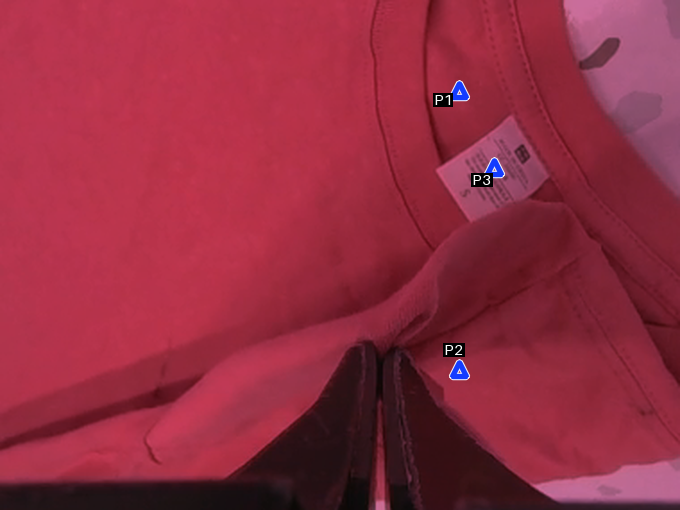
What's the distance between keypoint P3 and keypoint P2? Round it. approx. 7 cm
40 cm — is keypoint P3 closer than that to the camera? yes
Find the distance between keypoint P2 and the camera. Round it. approx. 24 cm
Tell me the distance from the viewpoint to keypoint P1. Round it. approx. 24 cm
